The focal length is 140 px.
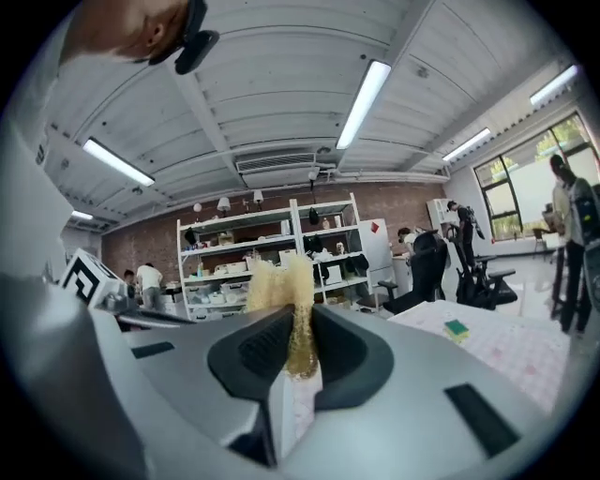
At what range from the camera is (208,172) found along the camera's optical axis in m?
2.129

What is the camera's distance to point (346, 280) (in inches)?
81.90

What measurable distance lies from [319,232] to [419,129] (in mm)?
2582

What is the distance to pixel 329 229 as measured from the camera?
2118mm

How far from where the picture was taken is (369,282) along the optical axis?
80.11 inches

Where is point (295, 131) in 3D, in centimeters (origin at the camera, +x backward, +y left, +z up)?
(-176.8, 13.6, 150.4)

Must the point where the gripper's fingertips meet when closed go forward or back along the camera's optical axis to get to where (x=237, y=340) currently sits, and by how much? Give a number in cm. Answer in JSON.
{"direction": "back", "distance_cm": 5.4}

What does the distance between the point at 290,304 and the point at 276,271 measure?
29 mm

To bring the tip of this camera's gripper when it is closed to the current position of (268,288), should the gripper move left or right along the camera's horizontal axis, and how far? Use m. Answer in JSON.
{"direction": "left", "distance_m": 0.024}

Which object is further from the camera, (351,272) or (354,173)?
(354,173)

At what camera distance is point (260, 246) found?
2.092 meters

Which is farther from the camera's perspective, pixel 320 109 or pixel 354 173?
pixel 354 173

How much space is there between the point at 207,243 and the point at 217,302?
3.028 feet

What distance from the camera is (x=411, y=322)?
1.519 ft

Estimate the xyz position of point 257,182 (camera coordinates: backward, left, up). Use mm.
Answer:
(-2411, 875, 972)

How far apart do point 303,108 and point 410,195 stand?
10.642ft

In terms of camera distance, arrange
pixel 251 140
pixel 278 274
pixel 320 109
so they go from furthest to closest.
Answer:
pixel 251 140
pixel 320 109
pixel 278 274

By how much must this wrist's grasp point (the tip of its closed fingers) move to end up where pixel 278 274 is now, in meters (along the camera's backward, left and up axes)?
(-0.008, 0.015, 0.020)

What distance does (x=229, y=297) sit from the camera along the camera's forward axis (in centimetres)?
171.8

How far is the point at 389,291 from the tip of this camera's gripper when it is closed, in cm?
141.2

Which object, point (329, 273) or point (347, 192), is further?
point (347, 192)

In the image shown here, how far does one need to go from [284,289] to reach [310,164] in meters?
2.417

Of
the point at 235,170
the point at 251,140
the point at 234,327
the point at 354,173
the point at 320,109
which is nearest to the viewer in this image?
the point at 234,327

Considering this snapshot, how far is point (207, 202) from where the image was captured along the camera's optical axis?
2531 mm

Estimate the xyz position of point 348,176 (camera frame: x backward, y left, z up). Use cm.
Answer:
(-263.4, -86.4, 117.6)

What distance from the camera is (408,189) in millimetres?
3077

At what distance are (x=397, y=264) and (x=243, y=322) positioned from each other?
2873 mm
